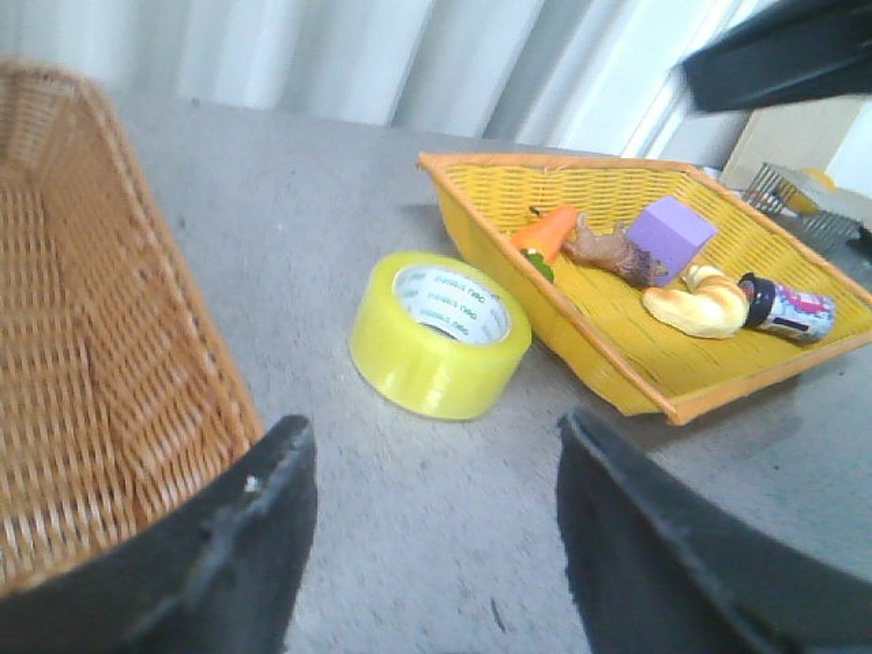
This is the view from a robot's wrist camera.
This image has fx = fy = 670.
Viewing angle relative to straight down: 53°
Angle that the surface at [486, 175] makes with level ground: 64°
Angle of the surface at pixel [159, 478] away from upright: 32°
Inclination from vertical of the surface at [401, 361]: 2°
